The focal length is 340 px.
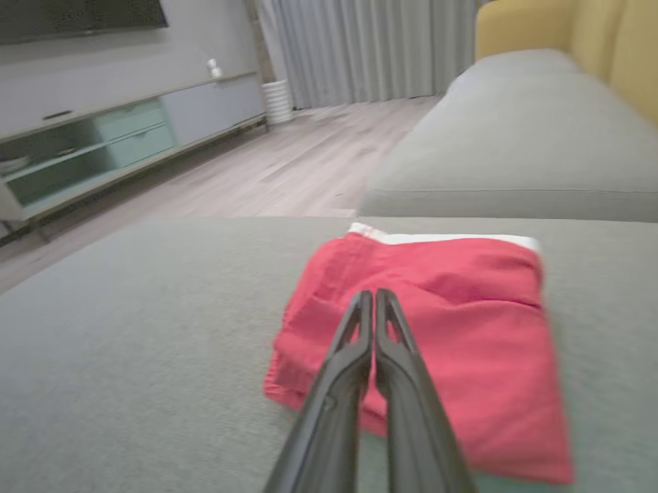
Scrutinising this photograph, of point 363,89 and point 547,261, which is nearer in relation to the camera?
point 547,261

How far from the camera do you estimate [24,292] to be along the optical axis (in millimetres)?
470

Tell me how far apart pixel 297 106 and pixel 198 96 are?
1828 mm

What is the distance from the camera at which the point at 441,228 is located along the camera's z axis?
1.206 ft

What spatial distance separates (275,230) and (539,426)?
1.205 feet

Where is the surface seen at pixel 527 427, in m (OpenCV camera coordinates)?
(0.085, 0.078, 0.130)

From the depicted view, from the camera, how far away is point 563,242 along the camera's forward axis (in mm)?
287

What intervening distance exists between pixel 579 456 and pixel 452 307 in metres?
0.093

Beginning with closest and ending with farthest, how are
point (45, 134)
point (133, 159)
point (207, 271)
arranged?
point (207, 271), point (45, 134), point (133, 159)

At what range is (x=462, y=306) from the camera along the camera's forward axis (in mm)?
174

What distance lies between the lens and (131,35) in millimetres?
2455

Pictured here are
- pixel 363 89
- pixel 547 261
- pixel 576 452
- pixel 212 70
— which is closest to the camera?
pixel 576 452

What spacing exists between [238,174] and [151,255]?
184.2 cm

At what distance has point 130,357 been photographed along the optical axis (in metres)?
0.283

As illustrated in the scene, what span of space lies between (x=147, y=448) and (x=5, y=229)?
2.336 m

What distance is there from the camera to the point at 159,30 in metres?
2.628

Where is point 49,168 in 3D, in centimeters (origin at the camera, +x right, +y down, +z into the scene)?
(-147.8, -41.0, 195.8)

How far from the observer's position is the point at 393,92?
12.218 feet

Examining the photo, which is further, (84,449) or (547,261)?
(547,261)

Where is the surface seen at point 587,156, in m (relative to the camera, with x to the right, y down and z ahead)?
(0.419, -0.149, 0.510)

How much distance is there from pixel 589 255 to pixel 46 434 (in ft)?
1.432

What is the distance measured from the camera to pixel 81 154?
81.91 inches

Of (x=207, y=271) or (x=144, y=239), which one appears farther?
(x=144, y=239)
